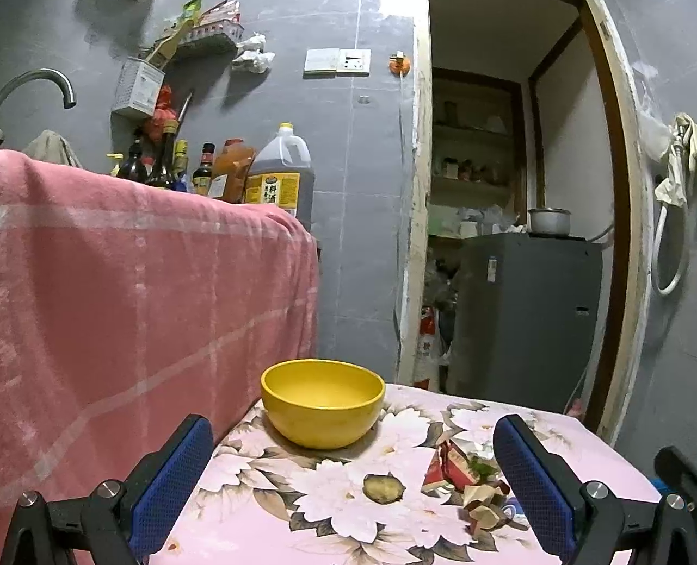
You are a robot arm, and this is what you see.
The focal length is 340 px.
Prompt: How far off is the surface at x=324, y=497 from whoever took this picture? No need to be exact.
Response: 232mm.

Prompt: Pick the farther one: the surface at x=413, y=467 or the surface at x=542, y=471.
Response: The surface at x=413, y=467.

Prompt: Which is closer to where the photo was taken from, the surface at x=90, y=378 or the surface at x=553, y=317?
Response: The surface at x=90, y=378.

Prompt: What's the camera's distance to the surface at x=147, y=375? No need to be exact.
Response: 185mm.

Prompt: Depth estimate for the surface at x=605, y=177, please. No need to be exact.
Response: 1051mm.

